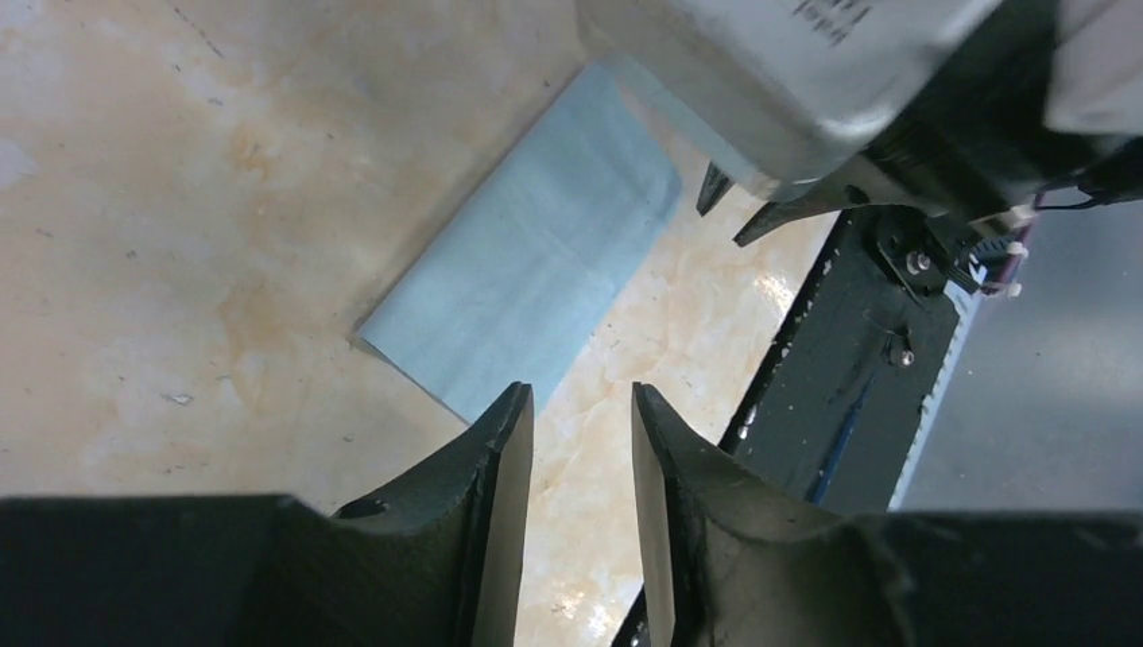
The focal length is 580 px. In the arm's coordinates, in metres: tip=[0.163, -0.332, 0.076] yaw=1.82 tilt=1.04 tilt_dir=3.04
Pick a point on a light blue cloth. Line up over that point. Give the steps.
Light blue cloth: pixel (485, 320)
Going straight down, the gripper lands at: (489, 389)
Gap right in the image ≈ -0.002 m
Gap up in the image ≈ 0.024 m
Image right, in the arm's axes = (cos(yaw), sin(yaw)) = (cos(1.82), sin(1.82)) = (-0.247, 0.969)
Image up, in the arm's axes = (-sin(yaw), cos(yaw)) = (-0.969, -0.247)
Move = gap right × image right + gap up × image up = -0.002 × (-0.247, 0.969) + 0.024 × (-0.969, -0.247) = (-0.023, -0.008) m
Goal = tip + move = (0.163, -0.332) + (-0.023, -0.008) = (0.140, -0.340) m
Distance to move = √((-0.023)² + (-0.008)²) = 0.024 m
Lined up before the move (within 0.02 m)? 0.024 ≥ 0.02, so no
